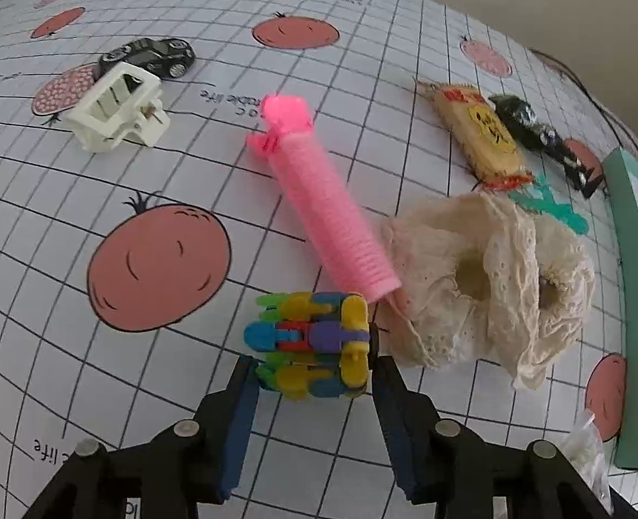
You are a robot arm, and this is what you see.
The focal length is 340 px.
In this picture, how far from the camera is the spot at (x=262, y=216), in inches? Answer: Its depth is about 6.3 in.
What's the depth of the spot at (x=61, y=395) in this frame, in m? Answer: 0.111 m.
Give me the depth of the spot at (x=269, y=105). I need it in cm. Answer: 15.0 cm.
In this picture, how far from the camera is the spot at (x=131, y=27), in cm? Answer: That's 21.8 cm.
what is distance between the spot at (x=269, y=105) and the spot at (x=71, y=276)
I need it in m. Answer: Looks like 0.127 m.
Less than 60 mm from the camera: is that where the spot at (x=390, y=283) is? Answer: No.
